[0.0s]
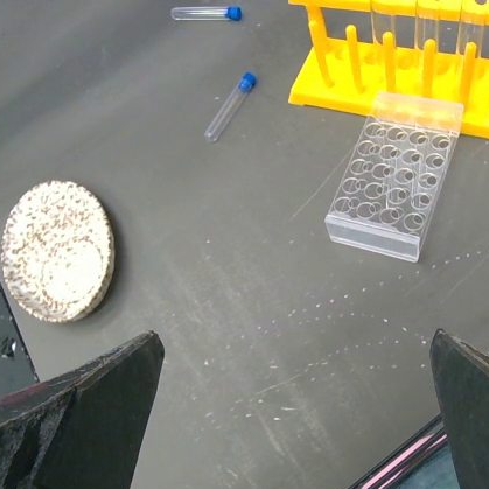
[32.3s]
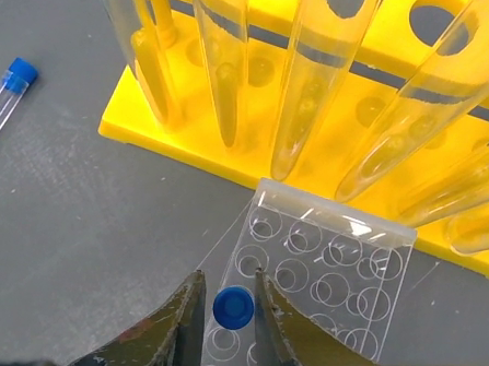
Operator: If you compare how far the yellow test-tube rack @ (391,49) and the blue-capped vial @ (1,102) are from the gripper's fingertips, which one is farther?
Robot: The blue-capped vial.
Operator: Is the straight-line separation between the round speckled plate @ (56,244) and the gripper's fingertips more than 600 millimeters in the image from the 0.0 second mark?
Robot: No.
